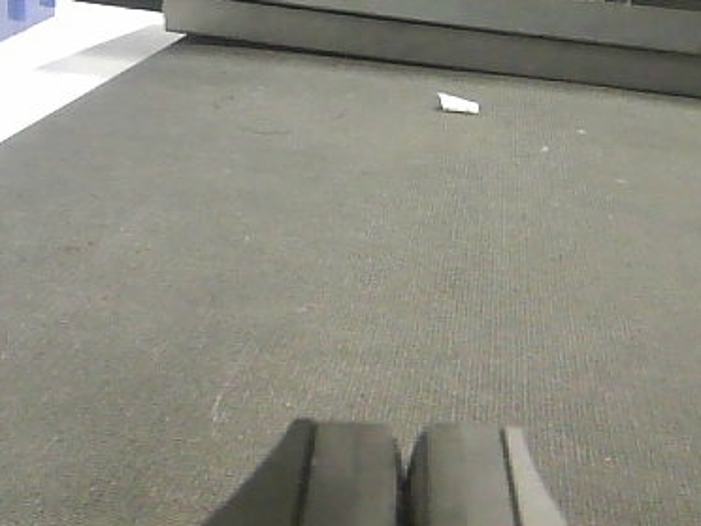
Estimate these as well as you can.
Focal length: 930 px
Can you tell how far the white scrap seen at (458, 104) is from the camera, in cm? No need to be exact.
81
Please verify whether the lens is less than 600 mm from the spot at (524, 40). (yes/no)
no
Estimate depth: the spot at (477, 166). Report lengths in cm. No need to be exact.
68
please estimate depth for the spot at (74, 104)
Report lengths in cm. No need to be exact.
76
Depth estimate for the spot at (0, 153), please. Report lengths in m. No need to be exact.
0.64
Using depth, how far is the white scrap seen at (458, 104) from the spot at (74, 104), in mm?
321
